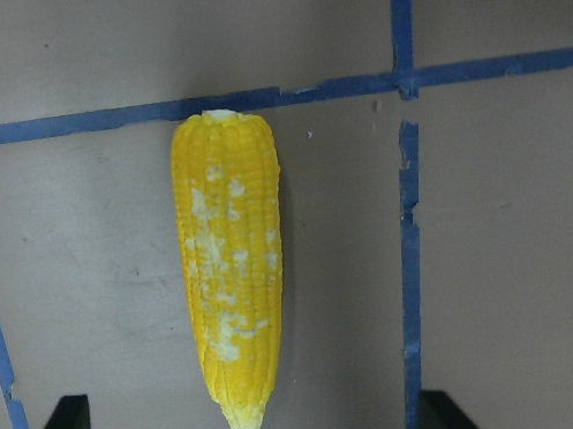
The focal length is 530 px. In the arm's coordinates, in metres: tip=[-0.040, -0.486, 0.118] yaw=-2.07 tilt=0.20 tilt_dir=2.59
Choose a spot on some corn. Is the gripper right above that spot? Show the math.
Corn: pixel (225, 168)
Spot straight below the gripper: (235, 279)
Gap right in the picture: about -0.004 m
Gap up in the picture: about 0.054 m
Picture right, in the arm's axes = (cos(yaw), sin(yaw)) = (cos(-2.07), sin(-2.07)) = (-0.479, -0.878)
Picture up, in the arm's axes = (-sin(yaw), cos(yaw)) = (0.878, -0.479)
Move = gap right * picture right + gap up * picture up = -0.004 * (-0.479, -0.878) + 0.054 * (0.878, -0.479) = (0.049, -0.022) m
Target = tip + move = (-0.040, -0.486) + (0.049, -0.022) = (0.009, -0.508) m
Length of the move = sqrt(0.049^2 + (-0.022)^2) = 0.054 m
Lined up (within 0.02 m)? 0.054 >= 0.02, so no
